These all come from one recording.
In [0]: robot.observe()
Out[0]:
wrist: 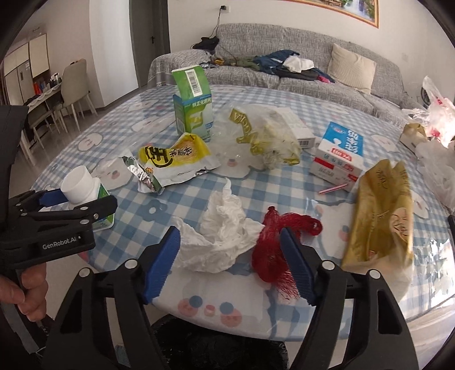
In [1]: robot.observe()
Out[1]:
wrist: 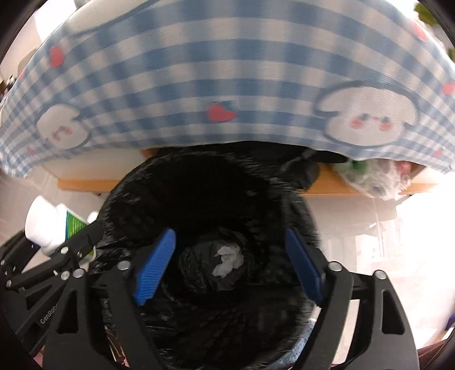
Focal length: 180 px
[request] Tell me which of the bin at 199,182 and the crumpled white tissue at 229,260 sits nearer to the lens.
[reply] bin
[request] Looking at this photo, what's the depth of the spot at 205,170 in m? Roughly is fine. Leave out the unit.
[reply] 0.23
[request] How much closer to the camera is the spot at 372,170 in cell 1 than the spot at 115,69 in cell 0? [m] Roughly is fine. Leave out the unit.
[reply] 1.54
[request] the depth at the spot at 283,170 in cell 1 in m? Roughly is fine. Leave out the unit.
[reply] 0.26
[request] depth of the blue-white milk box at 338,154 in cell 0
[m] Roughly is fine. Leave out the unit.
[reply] 0.19
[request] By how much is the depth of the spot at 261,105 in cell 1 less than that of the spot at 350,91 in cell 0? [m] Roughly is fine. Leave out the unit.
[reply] 0.76
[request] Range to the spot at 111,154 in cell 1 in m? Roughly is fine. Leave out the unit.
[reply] 0.23
